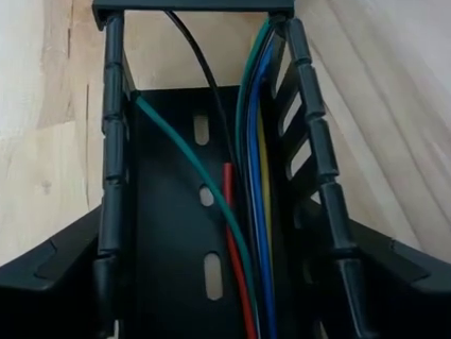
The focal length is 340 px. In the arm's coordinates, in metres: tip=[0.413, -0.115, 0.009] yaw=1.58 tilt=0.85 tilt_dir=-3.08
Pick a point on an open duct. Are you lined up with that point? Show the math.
Open duct: pixel (165, 265)
Where the gripper would land, going straight down: (209, 210)
Gap right in the picture: about -0.014 m
Gap up in the picture: about -0.017 m
Picture right, in the arm's axes = (cos(yaw), sin(yaw)) = (cos(1.58), sin(1.58)) = (-0.009, 1.000)
Picture up, in the arm's axes = (-sin(yaw), cos(yaw)) = (-1.000, -0.009)
Move = gap right * picture right + gap up * picture up = -0.014 * (-0.009, 1.000) + (-0.017) * (-1.000, -0.009) = (0.017, -0.014) m
Target = tip + move = (0.413, -0.115) + (0.017, -0.014) = (0.430, -0.129) m
Distance to move = sqrt(0.017^2 + (-0.014)^2) = 0.022 m
Lined up (within 0.02 m)? 0.022 >= 0.02, so no
